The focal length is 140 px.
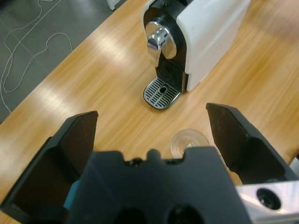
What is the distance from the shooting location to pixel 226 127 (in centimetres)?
9.3

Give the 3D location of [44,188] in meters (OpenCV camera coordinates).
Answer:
(-0.051, 0.032, 0.065)

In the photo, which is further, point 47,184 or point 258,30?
point 258,30

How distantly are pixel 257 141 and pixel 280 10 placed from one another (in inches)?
23.09

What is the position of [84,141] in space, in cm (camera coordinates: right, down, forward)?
(-4.7, 1.5, 9.6)

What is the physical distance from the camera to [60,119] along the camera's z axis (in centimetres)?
42.1

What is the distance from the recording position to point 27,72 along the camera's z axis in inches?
61.99

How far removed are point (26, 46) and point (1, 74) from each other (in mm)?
467

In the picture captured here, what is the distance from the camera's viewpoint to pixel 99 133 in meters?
0.389

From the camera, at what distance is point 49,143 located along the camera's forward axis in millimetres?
73

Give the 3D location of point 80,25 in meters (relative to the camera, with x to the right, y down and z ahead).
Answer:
(-0.864, -1.136, 1.639)

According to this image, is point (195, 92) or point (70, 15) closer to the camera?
point (195, 92)

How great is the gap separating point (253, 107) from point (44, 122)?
593 mm

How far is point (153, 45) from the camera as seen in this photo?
22.0cm

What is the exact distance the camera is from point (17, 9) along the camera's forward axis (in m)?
2.026

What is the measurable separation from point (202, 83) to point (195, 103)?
6.1 centimetres

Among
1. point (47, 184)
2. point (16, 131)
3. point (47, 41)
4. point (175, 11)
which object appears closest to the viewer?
point (47, 184)

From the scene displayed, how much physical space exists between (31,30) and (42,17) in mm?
248

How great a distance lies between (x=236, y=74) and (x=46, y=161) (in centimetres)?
43.3

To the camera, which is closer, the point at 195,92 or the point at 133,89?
the point at 195,92

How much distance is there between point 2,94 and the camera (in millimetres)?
1554

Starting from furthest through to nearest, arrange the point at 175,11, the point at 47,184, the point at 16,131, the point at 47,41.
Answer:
the point at 47,41 > the point at 16,131 > the point at 175,11 > the point at 47,184

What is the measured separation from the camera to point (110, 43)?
0.471m
